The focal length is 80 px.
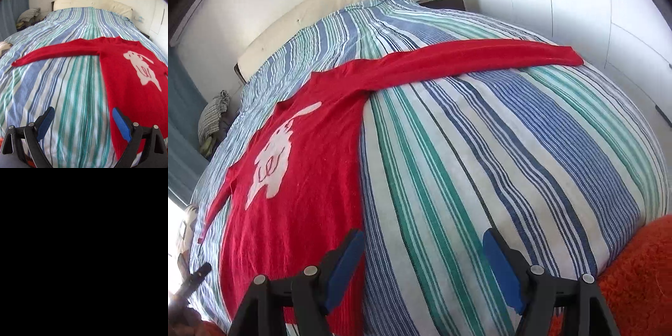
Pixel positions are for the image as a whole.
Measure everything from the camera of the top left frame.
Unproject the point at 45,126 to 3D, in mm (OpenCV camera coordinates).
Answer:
(-44, 50, 75)

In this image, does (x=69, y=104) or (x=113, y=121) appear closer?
(x=113, y=121)

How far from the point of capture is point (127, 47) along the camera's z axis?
30.6cm

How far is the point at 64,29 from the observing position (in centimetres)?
44.2

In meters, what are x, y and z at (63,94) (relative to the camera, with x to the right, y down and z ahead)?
(-0.042, 0.021, 0.162)

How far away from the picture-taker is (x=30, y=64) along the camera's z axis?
8.31 inches

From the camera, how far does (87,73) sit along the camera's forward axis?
20.1cm

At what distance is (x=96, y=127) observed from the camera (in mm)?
127

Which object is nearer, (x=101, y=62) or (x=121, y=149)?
(x=121, y=149)

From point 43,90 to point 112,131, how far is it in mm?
167

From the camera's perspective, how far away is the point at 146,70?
0.22 m

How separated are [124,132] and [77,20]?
44.04 inches

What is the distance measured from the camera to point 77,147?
0.345 ft

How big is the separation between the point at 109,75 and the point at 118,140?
0.15 m

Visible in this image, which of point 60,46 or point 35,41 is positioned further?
point 35,41

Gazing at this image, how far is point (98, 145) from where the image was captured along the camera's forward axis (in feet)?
0.36

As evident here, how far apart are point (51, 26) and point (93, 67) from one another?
0.65 m
